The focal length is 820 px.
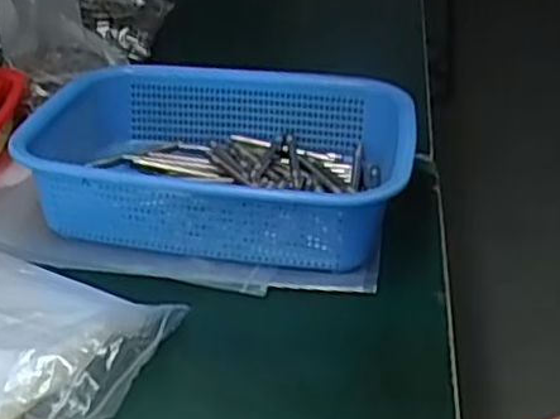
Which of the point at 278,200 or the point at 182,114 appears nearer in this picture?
the point at 278,200

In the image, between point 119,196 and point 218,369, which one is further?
point 119,196

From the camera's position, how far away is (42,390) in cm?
43.7

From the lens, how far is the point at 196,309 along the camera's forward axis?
52.5 centimetres

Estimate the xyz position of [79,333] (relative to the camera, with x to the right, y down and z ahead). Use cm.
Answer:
(-11.5, 7.1, 46.7)

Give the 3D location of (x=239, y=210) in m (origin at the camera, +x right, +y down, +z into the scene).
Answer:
(-0.028, 0.000, 0.553)

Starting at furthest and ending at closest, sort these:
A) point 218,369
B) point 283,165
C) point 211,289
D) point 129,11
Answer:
point 129,11 > point 283,165 > point 211,289 > point 218,369

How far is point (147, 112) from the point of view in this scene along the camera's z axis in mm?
739

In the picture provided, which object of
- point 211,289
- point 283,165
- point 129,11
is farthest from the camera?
point 129,11

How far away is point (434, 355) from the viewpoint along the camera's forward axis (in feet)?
1.67

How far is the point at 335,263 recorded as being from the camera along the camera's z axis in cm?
56.7

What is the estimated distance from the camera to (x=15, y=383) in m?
0.44

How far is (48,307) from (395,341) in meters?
0.21

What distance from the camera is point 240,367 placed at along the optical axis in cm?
50.0

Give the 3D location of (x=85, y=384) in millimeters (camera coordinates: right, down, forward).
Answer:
(-105, 94, 441)

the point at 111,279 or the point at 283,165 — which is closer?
the point at 111,279

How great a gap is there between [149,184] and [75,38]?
40.1 cm

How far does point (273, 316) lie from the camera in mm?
537

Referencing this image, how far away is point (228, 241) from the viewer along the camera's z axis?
57.1 centimetres

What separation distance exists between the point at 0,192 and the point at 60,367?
29.1cm

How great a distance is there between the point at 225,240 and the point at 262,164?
113 millimetres

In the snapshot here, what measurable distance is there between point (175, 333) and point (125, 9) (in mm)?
538

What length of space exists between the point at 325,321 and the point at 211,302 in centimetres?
7.6
